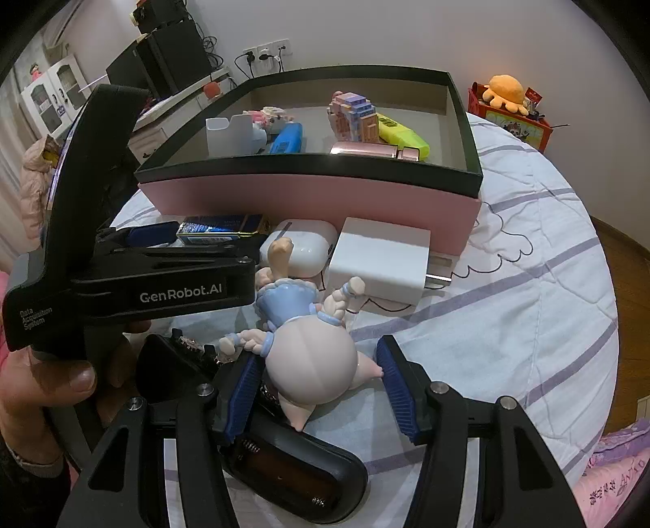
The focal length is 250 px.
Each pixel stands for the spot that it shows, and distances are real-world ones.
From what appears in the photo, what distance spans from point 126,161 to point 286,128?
5.847 ft

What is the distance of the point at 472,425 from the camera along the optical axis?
0.195 ft

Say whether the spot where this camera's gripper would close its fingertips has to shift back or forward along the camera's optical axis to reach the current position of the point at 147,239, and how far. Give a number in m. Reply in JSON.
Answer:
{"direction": "forward", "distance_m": 0.036}

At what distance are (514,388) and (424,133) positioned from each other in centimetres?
23.5

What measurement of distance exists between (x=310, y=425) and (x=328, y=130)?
26.4 cm

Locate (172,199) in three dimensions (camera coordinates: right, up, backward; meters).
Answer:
(-0.135, 0.073, -0.192)

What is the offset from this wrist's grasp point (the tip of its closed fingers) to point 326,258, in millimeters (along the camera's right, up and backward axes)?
(2, 48, -14)

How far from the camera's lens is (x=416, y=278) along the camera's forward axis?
0.12 metres

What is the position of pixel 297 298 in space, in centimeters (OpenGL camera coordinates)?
(-1.0, -0.9, -11.5)

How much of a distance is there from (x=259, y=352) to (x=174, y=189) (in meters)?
0.17

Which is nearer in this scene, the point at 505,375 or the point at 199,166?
the point at 505,375

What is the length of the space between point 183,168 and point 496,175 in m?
0.26

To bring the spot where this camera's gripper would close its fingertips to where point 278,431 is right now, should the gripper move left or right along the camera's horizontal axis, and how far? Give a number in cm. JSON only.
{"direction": "left", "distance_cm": 1.9}

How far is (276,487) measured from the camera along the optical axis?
0.08 m

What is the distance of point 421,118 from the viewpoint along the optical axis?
226mm

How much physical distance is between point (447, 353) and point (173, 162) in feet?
0.98

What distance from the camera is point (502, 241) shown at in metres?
0.13

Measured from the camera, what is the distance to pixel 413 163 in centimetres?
10.2

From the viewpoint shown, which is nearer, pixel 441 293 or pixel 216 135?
pixel 441 293

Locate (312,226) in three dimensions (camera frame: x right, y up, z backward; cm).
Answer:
(-0.5, 3.2, -15.2)

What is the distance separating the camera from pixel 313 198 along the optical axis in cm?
14.2

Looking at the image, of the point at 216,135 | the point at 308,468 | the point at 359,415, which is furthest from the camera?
the point at 216,135

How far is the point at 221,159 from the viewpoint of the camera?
0.14m

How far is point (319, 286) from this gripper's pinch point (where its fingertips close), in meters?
0.04

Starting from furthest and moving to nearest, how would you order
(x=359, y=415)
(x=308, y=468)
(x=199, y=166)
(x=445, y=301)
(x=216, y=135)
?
(x=216, y=135) → (x=199, y=166) → (x=445, y=301) → (x=359, y=415) → (x=308, y=468)

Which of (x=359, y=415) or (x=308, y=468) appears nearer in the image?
(x=308, y=468)

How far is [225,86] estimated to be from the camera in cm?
93.1
